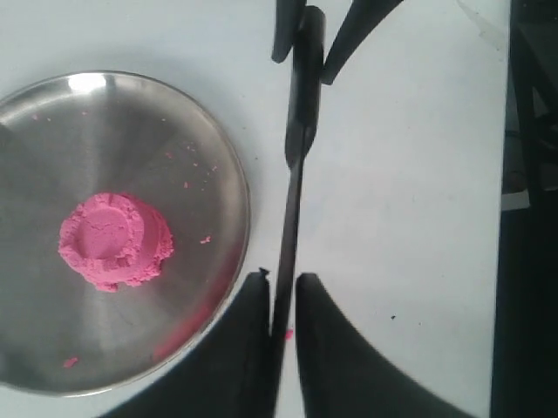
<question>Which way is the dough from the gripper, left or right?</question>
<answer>left</answer>
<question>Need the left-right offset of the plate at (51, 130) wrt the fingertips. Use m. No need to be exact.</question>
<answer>0.20 m left</answer>
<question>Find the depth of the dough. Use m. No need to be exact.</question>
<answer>~0.32 m</answer>
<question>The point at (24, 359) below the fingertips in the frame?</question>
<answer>yes</answer>
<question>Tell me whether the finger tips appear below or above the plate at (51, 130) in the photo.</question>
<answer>below</answer>
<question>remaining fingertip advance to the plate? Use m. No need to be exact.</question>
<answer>~0.28 m</answer>
